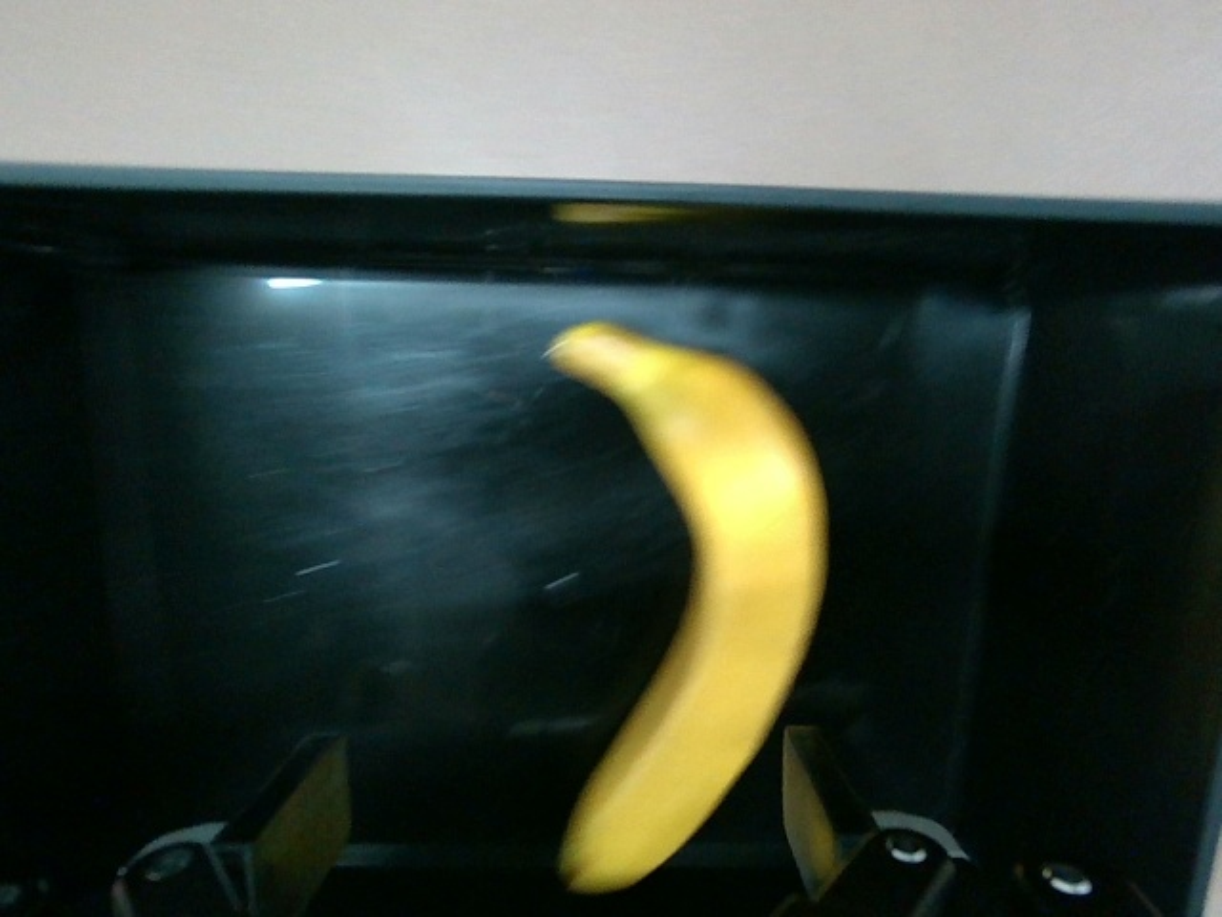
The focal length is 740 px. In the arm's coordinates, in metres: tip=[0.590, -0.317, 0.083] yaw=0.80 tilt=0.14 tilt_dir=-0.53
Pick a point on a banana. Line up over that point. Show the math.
Banana: pixel (716, 612)
Going straight down, the gripper lands at: (578, 583)
Gap right in the picture ≈ 0.043 m
Gap up in the picture ≈ 0.003 m
Picture right, in the arm's axes = (cos(yaw), sin(yaw)) = (cos(0.80), sin(0.80)) = (0.697, 0.717)
Picture up, in the arm's axes = (-sin(yaw), cos(yaw)) = (-0.717, 0.697)
Move = gap right × picture right + gap up × picture up = 0.043 × (0.697, 0.717) + 0.003 × (-0.717, 0.697) = (0.028, 0.033) m
Goal = tip + move = (0.590, -0.317) + (0.028, 0.033) = (0.618, -0.284) m
Length of the move = √(0.028² + 0.033²) = 0.043 m
Lined up before the move (within 0.02 m)? 0.043 ≥ 0.02, so no
